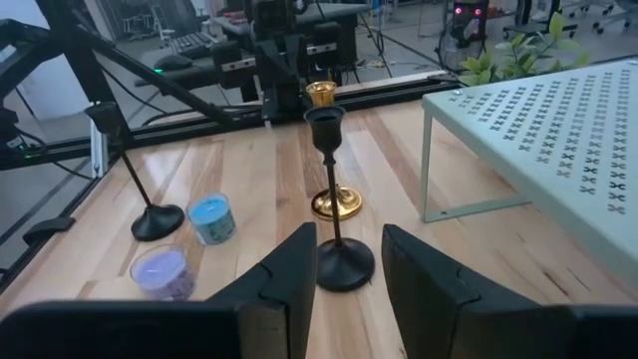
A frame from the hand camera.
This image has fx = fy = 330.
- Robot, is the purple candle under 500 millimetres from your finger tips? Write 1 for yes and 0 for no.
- 1
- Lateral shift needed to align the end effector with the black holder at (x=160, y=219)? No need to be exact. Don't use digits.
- two hundred eighteen millimetres left
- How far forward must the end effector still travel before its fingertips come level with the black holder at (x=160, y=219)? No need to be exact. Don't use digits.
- two hundred eighty millimetres
